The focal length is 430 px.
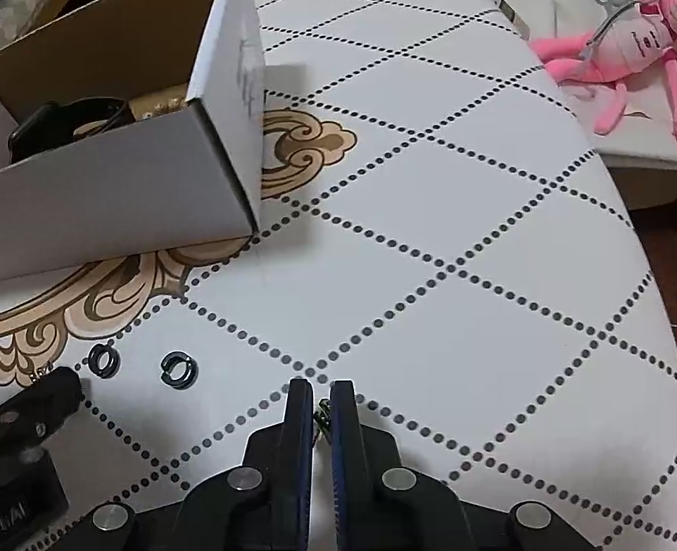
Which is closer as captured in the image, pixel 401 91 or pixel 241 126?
pixel 241 126

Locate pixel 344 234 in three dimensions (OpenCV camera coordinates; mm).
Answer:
(2, -15, 165)

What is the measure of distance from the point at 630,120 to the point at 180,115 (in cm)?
62.9

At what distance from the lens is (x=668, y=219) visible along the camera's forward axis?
2.021 feet

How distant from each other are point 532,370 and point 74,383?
0.169m

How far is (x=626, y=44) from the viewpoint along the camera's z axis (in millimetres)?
478

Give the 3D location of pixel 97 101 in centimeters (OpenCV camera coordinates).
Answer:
(-13.1, -9.7, 19.8)

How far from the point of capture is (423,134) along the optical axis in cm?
18.4

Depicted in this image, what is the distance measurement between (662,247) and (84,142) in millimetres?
803

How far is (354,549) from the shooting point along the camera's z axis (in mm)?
60

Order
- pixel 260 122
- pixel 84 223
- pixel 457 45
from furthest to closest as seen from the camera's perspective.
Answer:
pixel 457 45 → pixel 260 122 → pixel 84 223

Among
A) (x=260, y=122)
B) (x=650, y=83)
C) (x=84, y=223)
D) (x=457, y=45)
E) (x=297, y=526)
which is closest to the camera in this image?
(x=297, y=526)

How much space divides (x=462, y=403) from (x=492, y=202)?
80mm

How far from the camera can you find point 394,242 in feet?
0.529

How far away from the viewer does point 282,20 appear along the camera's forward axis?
9.60 inches

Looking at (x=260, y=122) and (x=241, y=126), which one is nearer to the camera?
(x=241, y=126)

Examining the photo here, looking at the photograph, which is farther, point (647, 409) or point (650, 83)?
point (650, 83)

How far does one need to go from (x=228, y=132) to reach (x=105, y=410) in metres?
0.111

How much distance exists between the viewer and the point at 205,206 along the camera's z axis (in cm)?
14.9

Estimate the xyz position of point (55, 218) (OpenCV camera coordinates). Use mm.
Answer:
(-109, -22, 141)

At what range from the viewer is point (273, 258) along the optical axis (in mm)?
164

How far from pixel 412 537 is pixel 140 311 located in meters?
0.136

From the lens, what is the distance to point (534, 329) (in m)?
0.140
